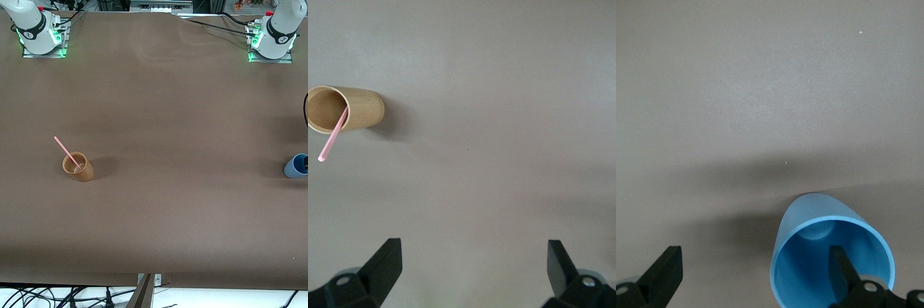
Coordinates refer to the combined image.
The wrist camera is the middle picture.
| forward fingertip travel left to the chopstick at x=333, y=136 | 233 millimeters |
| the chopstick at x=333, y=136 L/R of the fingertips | Left |
